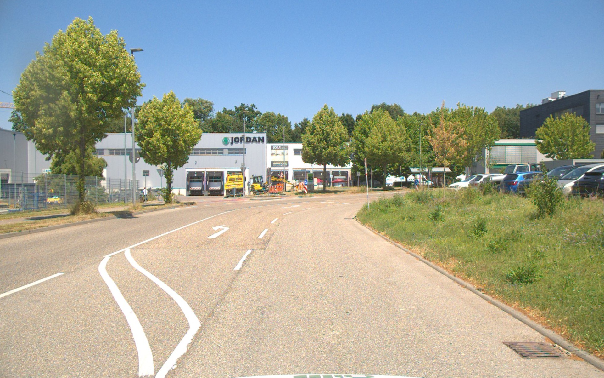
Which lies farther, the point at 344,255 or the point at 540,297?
the point at 344,255

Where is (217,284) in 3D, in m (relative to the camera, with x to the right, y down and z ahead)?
(-1.40, 1.46, 7.91)

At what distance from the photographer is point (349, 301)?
6908 mm

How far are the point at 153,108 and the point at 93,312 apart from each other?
3108 centimetres

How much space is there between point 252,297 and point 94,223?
1418 centimetres

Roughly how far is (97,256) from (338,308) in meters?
6.64

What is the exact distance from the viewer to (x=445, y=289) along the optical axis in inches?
307

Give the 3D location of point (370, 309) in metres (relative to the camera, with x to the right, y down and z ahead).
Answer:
(0.80, 1.49, 6.46)

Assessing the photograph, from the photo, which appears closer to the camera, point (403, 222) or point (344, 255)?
point (344, 255)

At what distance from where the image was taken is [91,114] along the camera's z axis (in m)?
19.8

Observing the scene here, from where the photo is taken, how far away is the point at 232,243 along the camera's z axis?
13.5 m

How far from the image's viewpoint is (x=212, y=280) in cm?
818

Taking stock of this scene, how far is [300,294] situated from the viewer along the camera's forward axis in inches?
285

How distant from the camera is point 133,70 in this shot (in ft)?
66.0

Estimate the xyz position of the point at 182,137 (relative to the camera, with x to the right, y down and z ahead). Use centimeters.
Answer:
(-851, -316, 3466)

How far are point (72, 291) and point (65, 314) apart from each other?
142 cm

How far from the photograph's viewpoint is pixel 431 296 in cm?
727

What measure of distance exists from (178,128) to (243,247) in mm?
23628

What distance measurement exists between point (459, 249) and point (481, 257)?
77cm

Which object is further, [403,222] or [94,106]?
[94,106]

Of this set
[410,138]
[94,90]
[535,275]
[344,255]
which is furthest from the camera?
[410,138]

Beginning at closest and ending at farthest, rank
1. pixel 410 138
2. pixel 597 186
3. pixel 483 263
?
pixel 483 263 < pixel 597 186 < pixel 410 138

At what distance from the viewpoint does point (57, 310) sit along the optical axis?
617 centimetres
